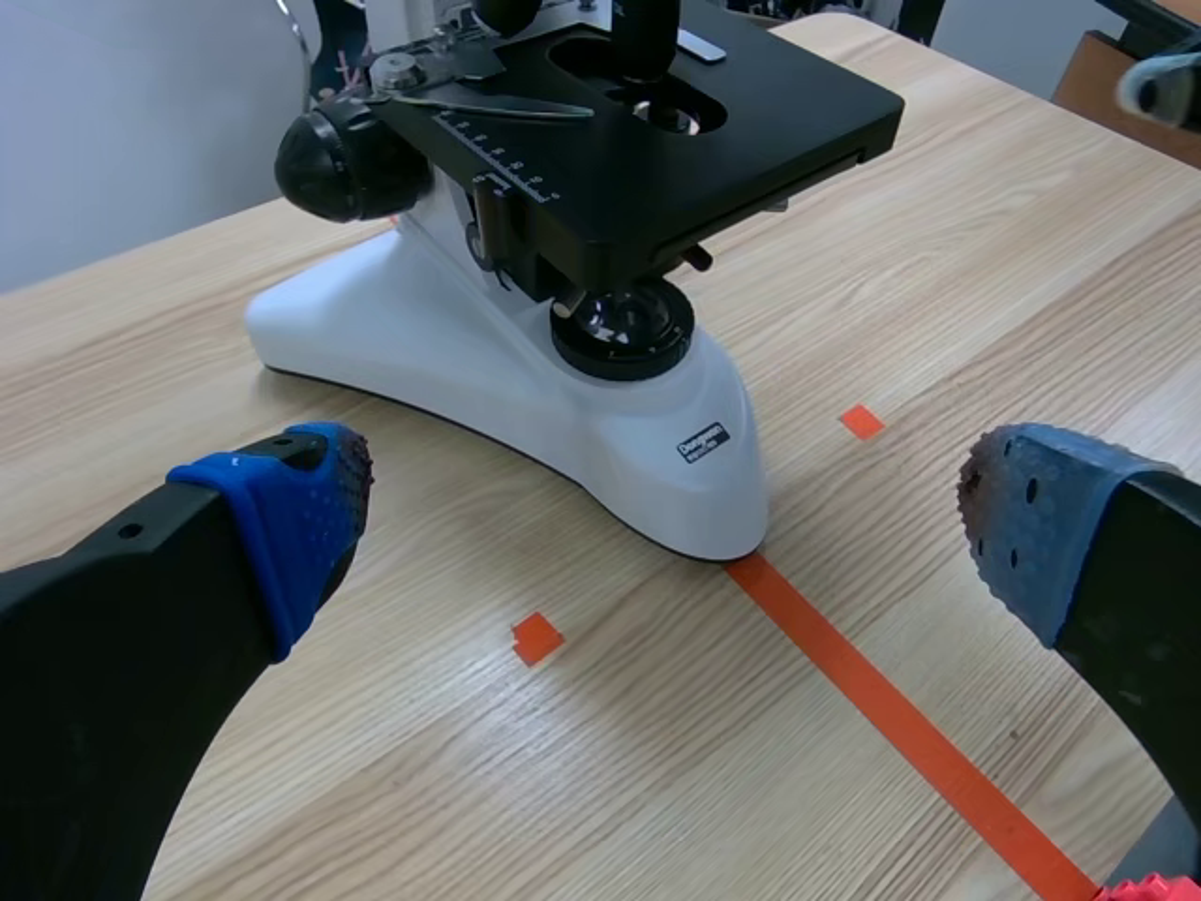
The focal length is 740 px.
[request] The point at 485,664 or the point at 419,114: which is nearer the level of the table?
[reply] The point at 485,664.
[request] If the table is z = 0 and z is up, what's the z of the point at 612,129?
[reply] 0.177 meters.
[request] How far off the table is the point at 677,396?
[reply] 0.065 meters.
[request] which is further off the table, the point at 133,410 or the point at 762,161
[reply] The point at 762,161.
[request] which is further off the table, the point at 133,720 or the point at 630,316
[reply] The point at 133,720.
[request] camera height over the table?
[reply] 0.301 meters.
